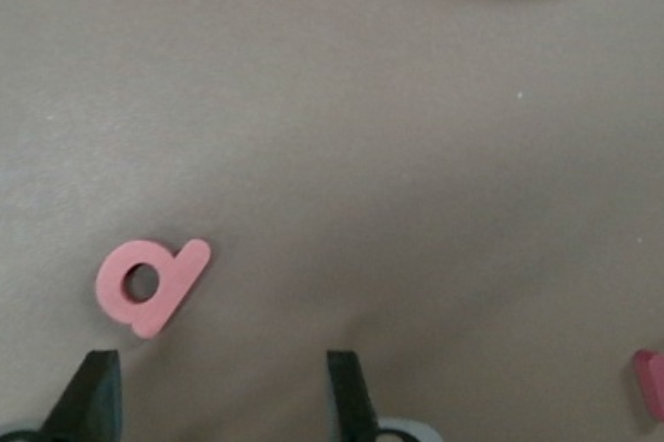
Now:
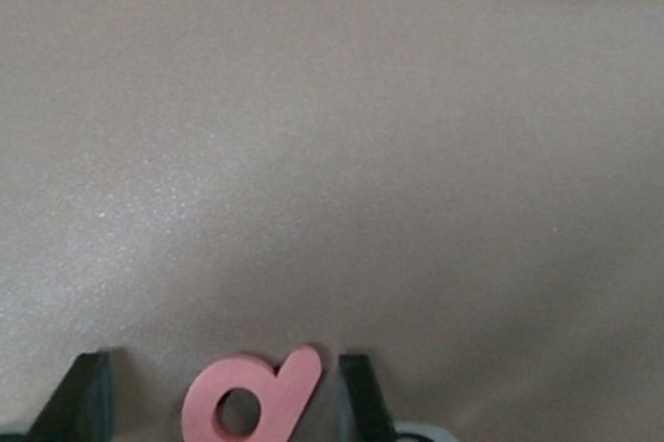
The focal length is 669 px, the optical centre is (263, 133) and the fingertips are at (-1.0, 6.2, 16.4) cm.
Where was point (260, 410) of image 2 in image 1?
[159, 281]
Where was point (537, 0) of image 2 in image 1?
out of view
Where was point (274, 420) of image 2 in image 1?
[169, 289]
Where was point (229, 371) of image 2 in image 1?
[138, 250]
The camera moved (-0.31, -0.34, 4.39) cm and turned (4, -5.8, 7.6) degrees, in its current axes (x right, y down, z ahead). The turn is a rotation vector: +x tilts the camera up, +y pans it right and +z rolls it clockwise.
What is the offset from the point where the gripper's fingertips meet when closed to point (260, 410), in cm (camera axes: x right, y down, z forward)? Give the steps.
Same point in image 1: (159, 281)
Lens distortion: small
With the camera's turn undone = (159, 281) rotated by (-4, 5.8, -7.6) degrees = (250, 337)
Disparity in y = 337 - 410 = -73 px
Pixels from centre = 337 - 133 = 204 px
Depth = (focal length * move down - pixels from centre * move ahead) / disparity = (669 * (-0.34) - 204 * 4.39) / (-73) = (-227.46 - 895.56) / (-73) = -1123.02 / (-73) = 15.4 cm
Right of the camera = (x - centre x) * depth / focal length = (260 - 263) * 15.4 / 669 = -0.1 cm
Down from the camera = (y - centre y) * depth / focal length = (410 - 133) * 15.4 / 669 = 6.4 cm
Offset = (right, down, depth) - fingertips = (-0.1, 6.4, 15.4) - (-1.0, 6.2, 16.4) = (0.9, 0.2, -1.0) cm
Between the fingers? yes
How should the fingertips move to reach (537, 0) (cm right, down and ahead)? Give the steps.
Same point in image 1: out of view, so can't triangulate
Estimated depth: about 17.9 cm
Right of the camera = (x - centre x) * depth / focal length = (537 - 263) * 17.9 / 669 = 7.3 cm
Down from the camera = (y - centre y) * depth / focal length = (0 - 133) * 17.9 / 669 = -3.6 cm
Offset = (right, down, depth) - fingertips = (7.3, -3.6, 17.9) - (-1.0, 6.2, 16.4) = (8.3, -9.8, 1.5) cm
Between the fingers? no
